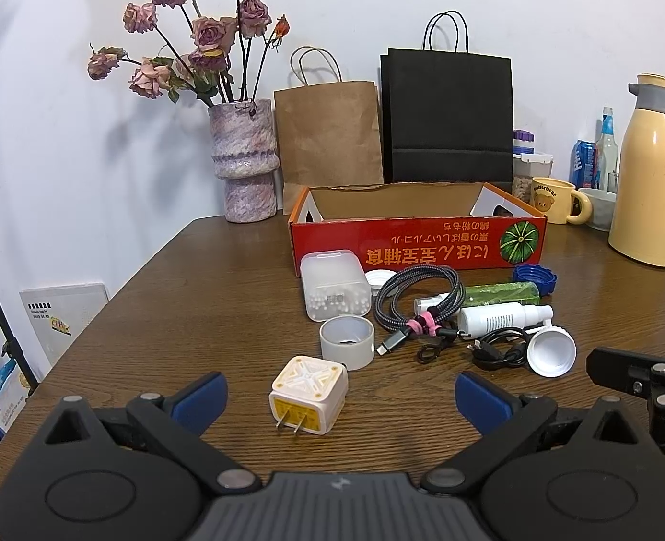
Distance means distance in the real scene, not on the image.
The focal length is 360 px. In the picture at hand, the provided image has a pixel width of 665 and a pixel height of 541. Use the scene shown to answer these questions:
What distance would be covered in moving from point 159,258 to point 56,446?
0.568 meters

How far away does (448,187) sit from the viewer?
0.623m

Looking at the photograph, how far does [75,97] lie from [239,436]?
3.123 ft

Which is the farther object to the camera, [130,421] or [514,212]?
[514,212]

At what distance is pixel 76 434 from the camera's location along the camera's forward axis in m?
0.072

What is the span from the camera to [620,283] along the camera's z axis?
0.379 metres

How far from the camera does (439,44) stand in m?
0.661

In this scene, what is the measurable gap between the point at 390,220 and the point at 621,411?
360 millimetres

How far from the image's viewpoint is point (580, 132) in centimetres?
72.6

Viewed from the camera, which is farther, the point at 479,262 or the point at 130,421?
the point at 479,262

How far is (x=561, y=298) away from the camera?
0.360 meters

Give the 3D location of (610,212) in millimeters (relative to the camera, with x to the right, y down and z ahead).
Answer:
(544, -122, 541)

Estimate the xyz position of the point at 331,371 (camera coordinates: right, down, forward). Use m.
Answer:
(-0.001, 0.068, 0.236)

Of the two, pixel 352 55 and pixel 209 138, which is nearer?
pixel 352 55

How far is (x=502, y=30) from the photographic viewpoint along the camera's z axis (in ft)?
2.077

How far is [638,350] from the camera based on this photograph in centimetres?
25.3

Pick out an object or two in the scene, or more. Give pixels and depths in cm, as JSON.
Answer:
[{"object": "box", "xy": [416, 246], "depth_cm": 42.8}, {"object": "worktop", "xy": [162, 301], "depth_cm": 42.2}]

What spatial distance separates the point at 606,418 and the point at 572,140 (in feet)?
3.104
